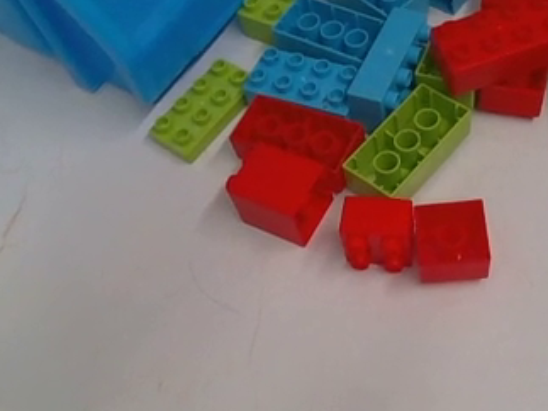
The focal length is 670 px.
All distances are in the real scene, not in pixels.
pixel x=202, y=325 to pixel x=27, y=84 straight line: 217 millimeters
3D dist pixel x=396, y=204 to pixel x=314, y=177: 42 millimeters
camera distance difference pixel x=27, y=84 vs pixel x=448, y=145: 111 millimeters
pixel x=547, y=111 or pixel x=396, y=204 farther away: pixel x=547, y=111
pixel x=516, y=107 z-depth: 339 millimeters
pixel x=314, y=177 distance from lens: 319 millimeters
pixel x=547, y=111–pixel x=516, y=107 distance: 20 millimeters
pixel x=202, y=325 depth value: 326 millimeters
